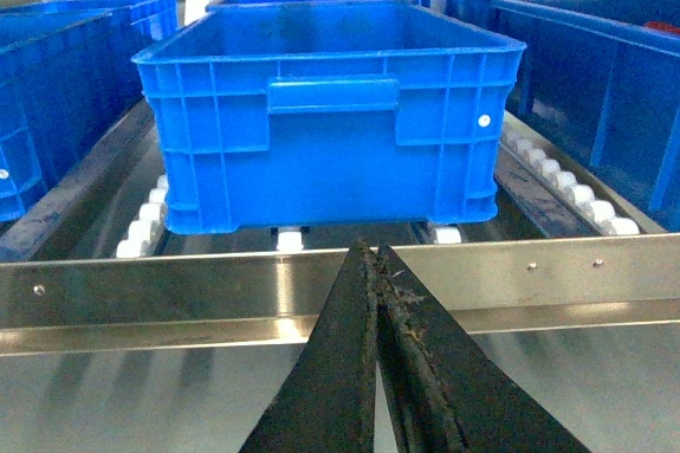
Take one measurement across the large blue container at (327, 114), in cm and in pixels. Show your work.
Real size ~ 29.0 cm
Endpoints: (157, 122), (503, 107)
Apparent size = sqrt((503 - 157)**2 + (122 - 107)**2) = 346 px
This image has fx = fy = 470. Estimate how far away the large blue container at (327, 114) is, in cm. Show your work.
Depth = focal length * real size / apparent size = 470 * 29.0 / 346 = 39.4 cm
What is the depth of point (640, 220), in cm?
45.7
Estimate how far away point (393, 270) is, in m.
0.084
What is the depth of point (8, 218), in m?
0.476
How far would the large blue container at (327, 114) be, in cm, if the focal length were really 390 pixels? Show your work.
Depth = focal length * real size / apparent size = 390 * 29.0 / 346 = 32.7 cm
